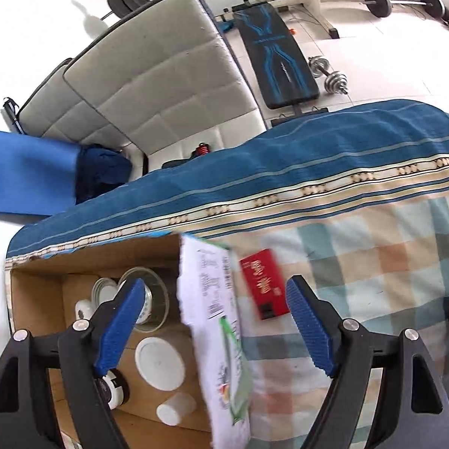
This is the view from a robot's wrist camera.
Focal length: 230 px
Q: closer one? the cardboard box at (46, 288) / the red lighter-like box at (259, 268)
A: red lighter-like box
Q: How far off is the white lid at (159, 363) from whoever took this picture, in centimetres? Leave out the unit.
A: 20.3
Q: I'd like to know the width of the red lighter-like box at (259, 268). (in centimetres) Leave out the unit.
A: 3.4
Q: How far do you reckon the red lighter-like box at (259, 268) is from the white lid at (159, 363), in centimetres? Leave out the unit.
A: 14.8
